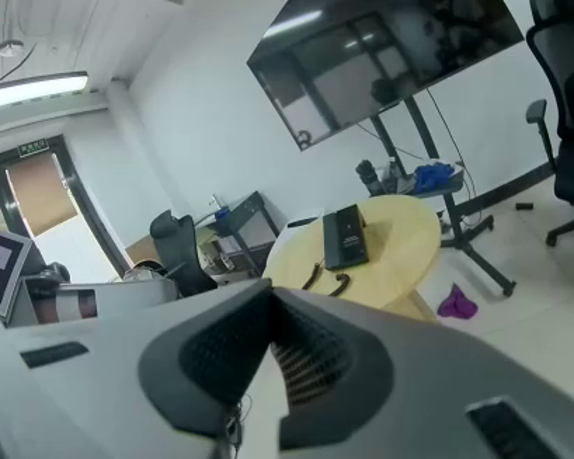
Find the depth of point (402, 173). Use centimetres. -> It's 98.3 cm away.
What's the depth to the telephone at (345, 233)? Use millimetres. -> It's 577 mm away.
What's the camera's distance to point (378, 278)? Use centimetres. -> 45.6 cm.
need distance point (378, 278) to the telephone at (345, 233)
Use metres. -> About 0.160 m.
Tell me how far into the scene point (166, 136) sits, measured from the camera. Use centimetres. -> 183.0 cm from the camera.
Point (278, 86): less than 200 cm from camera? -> Yep
